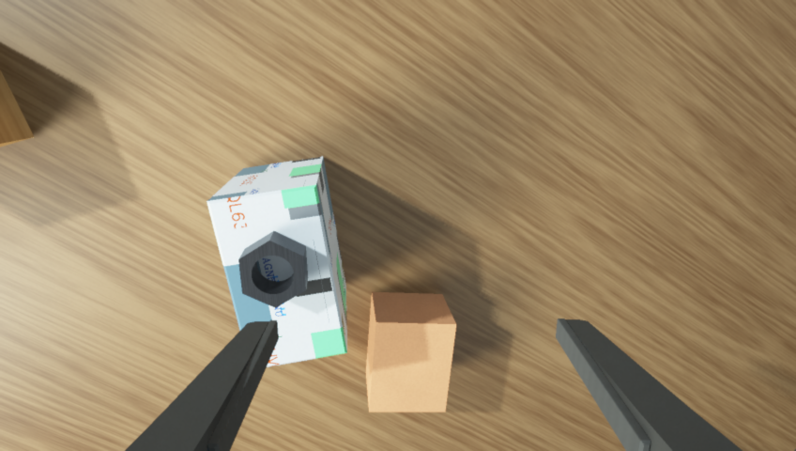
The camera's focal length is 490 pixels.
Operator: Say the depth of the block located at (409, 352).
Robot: 20.8 cm
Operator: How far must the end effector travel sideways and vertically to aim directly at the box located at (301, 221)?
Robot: left 3.5 cm and up 1.1 cm
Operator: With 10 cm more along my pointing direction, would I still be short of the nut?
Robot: no
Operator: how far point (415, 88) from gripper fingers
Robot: 12.4 cm
